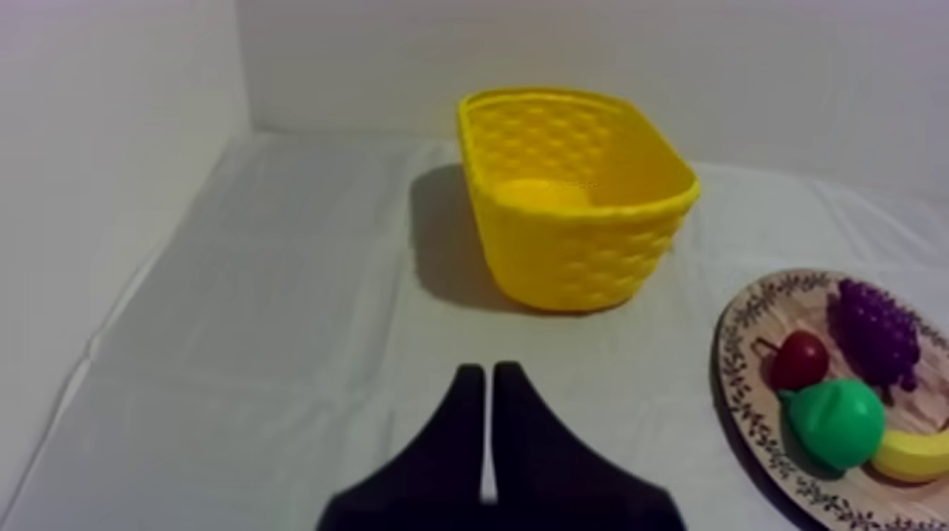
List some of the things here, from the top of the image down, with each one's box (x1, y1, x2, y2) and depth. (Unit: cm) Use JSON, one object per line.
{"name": "yellow plastic basket", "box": [459, 89, 699, 311], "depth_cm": 59.0}
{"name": "patterned plate", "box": [713, 270, 949, 531], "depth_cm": 46.6}
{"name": "purple toy grapes", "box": [839, 280, 921, 391], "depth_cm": 38.6}
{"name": "red toy cherry", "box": [770, 330, 829, 391], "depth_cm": 37.1}
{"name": "green toy fruit", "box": [781, 380, 885, 472], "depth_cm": 30.4}
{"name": "yellow toy banana", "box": [871, 429, 949, 483], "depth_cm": 30.4}

